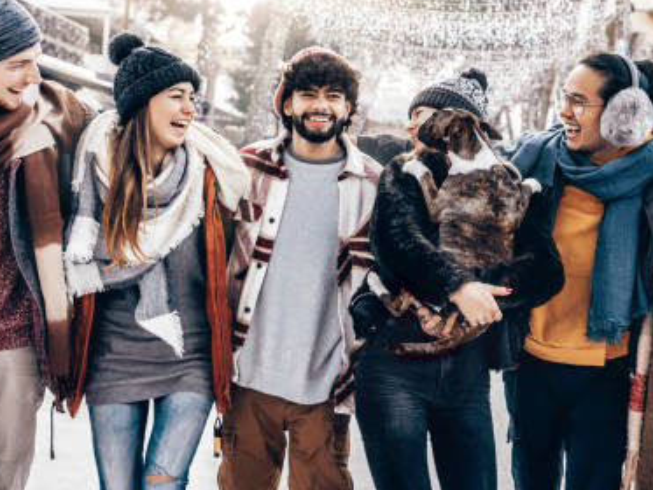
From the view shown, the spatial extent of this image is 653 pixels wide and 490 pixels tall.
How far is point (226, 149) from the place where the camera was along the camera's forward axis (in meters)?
2.93

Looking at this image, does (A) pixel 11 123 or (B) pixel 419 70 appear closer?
(A) pixel 11 123

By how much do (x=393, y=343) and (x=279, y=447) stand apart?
678 millimetres

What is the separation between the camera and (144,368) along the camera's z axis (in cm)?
267

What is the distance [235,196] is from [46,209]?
25.3 inches

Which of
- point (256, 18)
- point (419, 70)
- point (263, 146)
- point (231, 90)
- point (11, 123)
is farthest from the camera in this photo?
point (231, 90)

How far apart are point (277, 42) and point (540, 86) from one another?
1581cm

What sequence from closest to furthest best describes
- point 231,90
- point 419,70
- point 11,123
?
point 11,123 → point 419,70 → point 231,90

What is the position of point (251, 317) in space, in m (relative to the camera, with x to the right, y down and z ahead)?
(-0.27, 0.26, 2.88)

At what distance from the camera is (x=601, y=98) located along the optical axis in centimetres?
288

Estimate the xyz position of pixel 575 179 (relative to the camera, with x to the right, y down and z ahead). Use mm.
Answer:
(879, -232, 2826)

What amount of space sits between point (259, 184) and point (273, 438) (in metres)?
0.94

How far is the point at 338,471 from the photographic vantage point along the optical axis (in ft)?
9.64

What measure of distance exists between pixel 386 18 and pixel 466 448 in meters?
14.7

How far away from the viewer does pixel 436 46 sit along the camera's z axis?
63.8 ft

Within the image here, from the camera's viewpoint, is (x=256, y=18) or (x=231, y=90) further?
(x=231, y=90)

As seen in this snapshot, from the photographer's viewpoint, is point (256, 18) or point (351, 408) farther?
point (256, 18)

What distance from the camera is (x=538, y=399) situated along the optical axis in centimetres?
287

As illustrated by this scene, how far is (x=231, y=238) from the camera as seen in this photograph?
2.96 metres

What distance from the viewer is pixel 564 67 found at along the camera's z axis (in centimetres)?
1981

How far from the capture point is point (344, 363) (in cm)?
287

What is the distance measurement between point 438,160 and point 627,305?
82cm

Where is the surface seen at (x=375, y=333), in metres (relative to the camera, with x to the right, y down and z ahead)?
(0.17, 0.30, 2.71)
